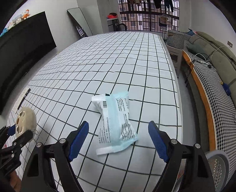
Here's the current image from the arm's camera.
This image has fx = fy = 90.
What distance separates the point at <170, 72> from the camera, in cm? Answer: 24.0 cm
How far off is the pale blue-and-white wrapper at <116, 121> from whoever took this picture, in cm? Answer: 13.3 cm
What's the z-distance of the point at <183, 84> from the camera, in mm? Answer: 1157 mm
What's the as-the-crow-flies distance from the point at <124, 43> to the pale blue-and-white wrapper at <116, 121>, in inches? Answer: 18.3 in
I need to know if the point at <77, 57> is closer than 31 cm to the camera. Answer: no
